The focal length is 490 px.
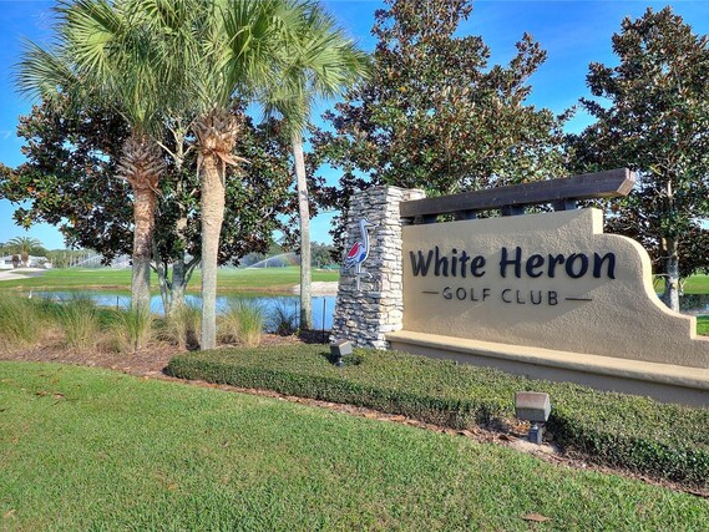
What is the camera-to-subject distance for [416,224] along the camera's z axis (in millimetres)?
8328

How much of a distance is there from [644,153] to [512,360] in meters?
6.89

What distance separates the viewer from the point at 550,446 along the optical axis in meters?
4.14

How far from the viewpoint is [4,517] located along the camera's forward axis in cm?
314

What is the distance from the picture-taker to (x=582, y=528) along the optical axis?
279cm

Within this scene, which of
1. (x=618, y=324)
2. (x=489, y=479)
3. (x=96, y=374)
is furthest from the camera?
(x=96, y=374)

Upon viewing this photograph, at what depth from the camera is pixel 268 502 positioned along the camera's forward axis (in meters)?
3.16

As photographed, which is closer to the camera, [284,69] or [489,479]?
[489,479]

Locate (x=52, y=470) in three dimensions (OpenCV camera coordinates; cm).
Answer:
(-229, 156, 378)

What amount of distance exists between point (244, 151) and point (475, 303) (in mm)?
7501

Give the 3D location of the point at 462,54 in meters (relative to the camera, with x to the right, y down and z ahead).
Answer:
(2.70, -5.28, 12.11)

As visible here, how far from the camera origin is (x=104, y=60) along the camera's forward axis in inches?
317

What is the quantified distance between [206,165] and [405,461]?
6.53 m

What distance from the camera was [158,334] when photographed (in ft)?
30.7

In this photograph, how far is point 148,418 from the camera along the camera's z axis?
491cm

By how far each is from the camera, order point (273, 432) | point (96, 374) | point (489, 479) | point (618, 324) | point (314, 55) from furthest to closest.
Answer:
point (314, 55), point (96, 374), point (618, 324), point (273, 432), point (489, 479)

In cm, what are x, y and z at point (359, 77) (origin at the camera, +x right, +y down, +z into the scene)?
(10, -374, 972)

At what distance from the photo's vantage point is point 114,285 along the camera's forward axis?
37.8 meters

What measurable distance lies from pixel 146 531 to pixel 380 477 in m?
1.51

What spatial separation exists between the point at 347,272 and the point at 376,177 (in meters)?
3.90

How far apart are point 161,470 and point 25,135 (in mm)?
10535

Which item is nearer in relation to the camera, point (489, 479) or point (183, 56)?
point (489, 479)

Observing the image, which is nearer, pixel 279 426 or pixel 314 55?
pixel 279 426
